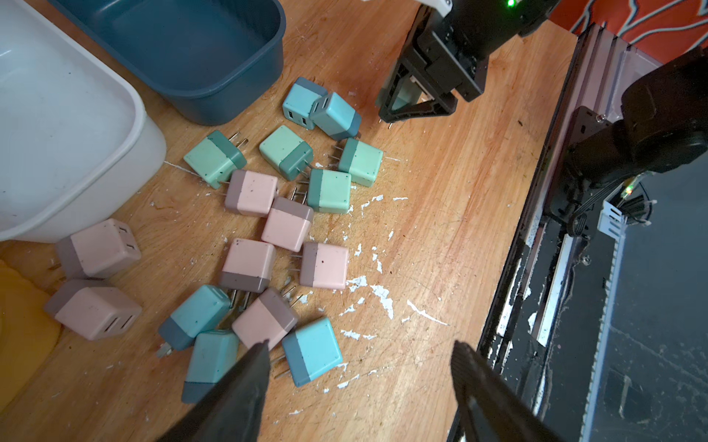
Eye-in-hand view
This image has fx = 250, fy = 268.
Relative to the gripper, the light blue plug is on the left.
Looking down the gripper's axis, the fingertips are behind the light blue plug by 8 cm.
